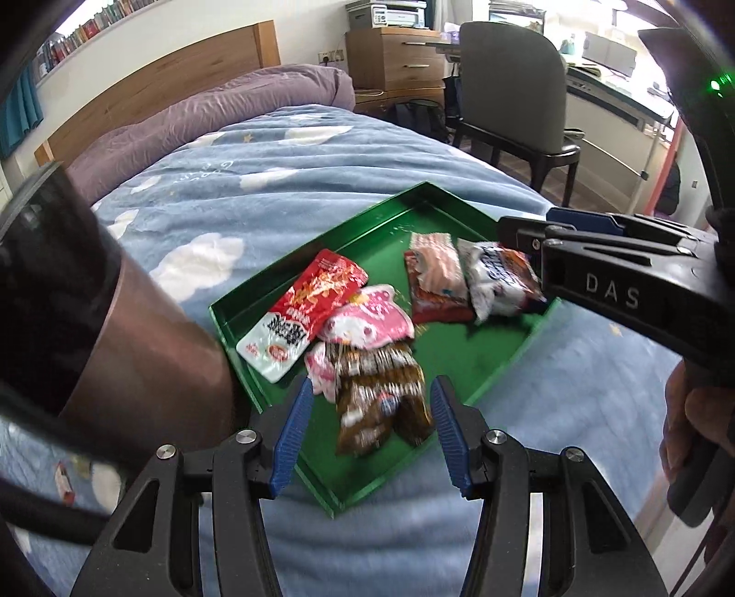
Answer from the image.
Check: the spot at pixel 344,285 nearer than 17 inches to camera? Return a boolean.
True

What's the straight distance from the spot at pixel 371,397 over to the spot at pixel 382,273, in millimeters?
145 millimeters

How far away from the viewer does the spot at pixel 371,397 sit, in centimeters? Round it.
18 centimeters

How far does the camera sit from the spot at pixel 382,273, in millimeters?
289 millimeters

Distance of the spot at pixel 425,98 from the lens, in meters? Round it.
1.35 meters

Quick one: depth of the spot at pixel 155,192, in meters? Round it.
0.50 meters

